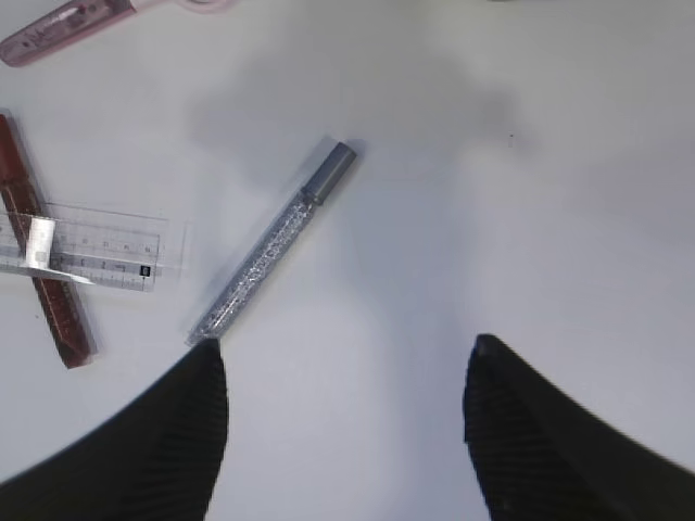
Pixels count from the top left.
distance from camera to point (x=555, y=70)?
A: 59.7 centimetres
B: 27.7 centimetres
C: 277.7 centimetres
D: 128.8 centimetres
B
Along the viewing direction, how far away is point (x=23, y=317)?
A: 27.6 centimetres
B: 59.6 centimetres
A
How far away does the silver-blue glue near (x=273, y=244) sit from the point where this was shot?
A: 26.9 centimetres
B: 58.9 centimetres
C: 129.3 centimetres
A
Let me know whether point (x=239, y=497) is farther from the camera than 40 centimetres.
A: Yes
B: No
B
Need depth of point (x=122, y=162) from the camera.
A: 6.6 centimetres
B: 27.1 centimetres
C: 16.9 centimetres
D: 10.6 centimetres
B
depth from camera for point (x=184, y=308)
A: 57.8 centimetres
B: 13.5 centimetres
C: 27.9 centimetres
C
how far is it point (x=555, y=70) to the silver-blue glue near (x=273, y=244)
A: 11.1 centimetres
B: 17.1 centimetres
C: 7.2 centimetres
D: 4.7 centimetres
B
